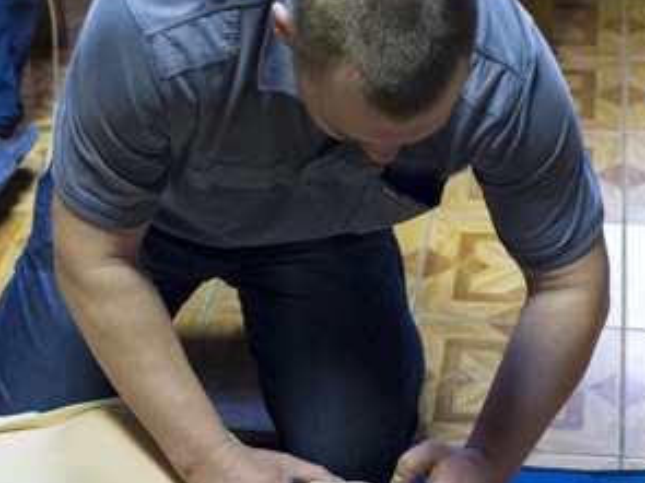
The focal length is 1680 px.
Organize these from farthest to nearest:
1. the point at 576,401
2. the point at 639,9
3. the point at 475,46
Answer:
1. the point at 639,9
2. the point at 576,401
3. the point at 475,46

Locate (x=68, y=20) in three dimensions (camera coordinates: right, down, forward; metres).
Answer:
(-0.44, -0.38, 2.89)

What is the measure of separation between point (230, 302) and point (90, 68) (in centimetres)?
79

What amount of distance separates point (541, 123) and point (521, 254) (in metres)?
0.14

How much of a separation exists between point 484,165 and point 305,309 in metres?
0.36

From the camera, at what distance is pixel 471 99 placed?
135 centimetres

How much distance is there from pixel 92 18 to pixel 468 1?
354 mm

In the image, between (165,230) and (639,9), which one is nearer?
(165,230)

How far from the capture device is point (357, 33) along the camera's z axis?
46.6 inches

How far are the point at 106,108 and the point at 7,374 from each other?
0.48 meters

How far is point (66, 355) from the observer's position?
5.62ft

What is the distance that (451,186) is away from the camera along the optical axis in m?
2.41

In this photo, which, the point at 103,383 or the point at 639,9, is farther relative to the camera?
the point at 639,9

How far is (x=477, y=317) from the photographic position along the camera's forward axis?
2.11m

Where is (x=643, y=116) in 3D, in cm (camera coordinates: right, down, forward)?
(48, -19, 257)

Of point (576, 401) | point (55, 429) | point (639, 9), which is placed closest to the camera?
point (55, 429)

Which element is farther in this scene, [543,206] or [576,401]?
[576,401]

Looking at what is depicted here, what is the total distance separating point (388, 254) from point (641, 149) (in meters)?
0.85

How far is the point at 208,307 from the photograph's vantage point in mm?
2131

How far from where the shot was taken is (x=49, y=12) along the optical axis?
2.74 meters

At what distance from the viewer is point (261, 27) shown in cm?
135

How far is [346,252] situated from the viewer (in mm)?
1699

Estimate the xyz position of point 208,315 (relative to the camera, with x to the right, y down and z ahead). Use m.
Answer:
(-0.14, 0.09, 2.11)
